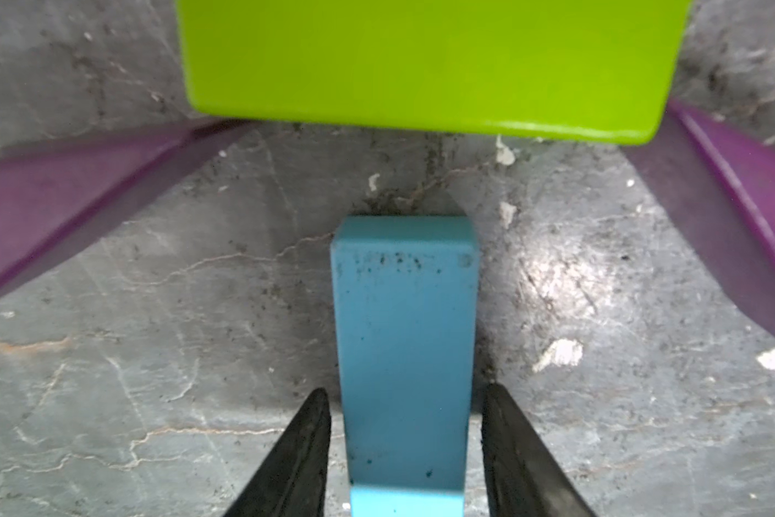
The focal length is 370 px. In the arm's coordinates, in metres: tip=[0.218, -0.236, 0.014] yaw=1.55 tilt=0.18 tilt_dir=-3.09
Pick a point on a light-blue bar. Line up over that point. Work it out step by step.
Light-blue bar: at (404, 346)
Where the gripper would land: (405, 413)
Gap right in the picture ≈ -0.001 m
Gap up in the picture ≈ 0.029 m
Picture right, in the arm's axes = (cos(yaw), sin(yaw)) = (cos(1.55), sin(1.55)) = (0.021, 1.000)
Picture up, in the arm's axes = (-sin(yaw), cos(yaw)) = (-1.000, 0.021)
Move = gap right × picture right + gap up × picture up = -0.001 × (0.021, 1.000) + 0.029 × (-1.000, 0.021) = (-0.029, 0.000) m
New position = tip + move = (0.218, -0.236) + (-0.029, 0.000) = (0.189, -0.236) m
Distance to move = √((-0.029)² + 0.000²) = 0.029 m
Lined up before the move (within 0.02 m)? 0.029 ≥ 0.02, so no
